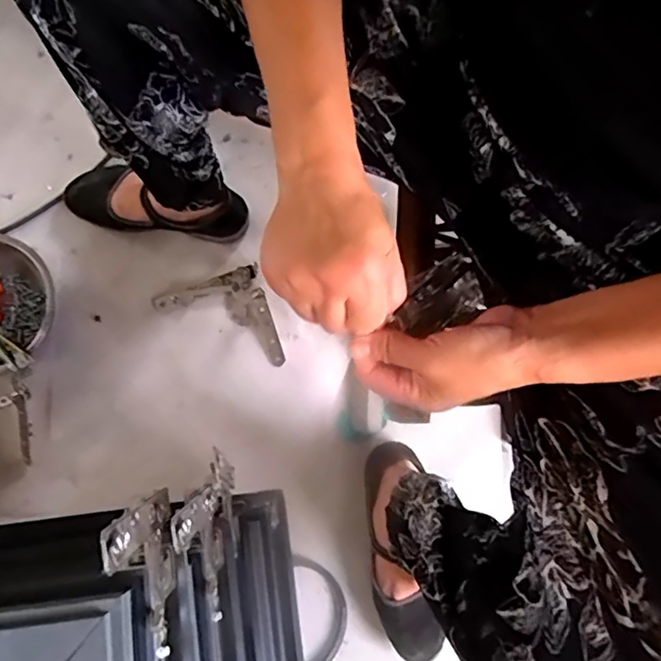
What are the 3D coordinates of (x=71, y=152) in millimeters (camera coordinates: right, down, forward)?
(-387, -265, 844)

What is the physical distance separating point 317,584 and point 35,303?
52.9 centimetres

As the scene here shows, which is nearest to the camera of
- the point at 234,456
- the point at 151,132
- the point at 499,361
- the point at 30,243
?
the point at 499,361

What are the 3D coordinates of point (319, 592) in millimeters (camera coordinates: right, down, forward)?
(-14, 329, 725)

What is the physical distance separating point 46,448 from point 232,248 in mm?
362

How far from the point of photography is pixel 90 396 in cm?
75.7

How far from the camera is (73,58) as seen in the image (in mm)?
466

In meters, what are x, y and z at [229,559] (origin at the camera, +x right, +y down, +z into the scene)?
(-0.082, 0.185, 0.464)

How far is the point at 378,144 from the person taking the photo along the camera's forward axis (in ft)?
1.473

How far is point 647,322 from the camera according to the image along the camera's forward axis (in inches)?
13.38

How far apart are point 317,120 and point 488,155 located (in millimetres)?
121

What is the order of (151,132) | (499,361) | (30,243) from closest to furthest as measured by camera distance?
(499,361), (151,132), (30,243)

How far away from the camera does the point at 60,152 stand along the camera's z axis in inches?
33.12

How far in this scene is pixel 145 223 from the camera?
2.503 feet

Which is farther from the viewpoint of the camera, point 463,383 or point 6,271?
point 6,271

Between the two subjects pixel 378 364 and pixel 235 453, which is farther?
pixel 235 453

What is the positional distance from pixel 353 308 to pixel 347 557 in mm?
502

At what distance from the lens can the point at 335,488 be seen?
79.2 centimetres

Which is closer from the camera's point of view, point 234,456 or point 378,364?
point 378,364

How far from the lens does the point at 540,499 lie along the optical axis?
0.394 metres

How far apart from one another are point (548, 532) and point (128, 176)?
669 mm

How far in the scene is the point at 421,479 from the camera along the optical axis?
602 mm

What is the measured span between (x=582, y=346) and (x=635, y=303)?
41mm
